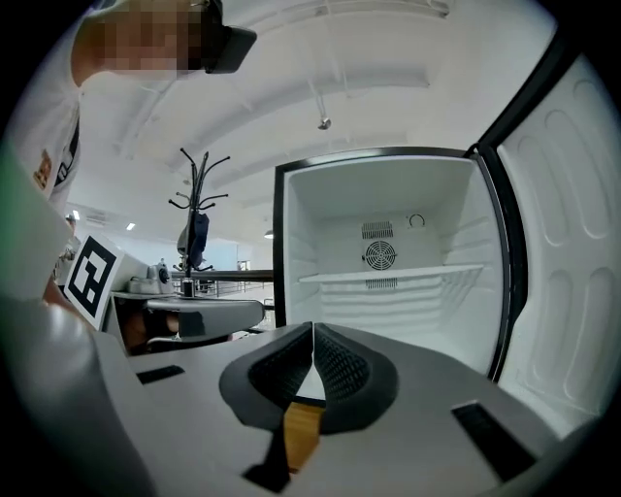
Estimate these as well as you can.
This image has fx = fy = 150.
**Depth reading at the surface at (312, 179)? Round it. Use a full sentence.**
The surface at (312, 179) sits 0.3 meters from the camera.

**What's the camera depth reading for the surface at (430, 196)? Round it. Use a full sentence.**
The picture puts the surface at (430, 196) at a depth of 0.3 meters.

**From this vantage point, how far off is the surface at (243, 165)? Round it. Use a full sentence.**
The camera sees the surface at (243, 165) at a depth of 3.8 meters.

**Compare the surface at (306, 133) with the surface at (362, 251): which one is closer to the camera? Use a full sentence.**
The nearer to the camera, of the surface at (306, 133) and the surface at (362, 251), is the surface at (362, 251).

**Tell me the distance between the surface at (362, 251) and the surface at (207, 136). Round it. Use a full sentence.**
The direct distance between the surface at (362, 251) and the surface at (207, 136) works out to 4.5 meters.

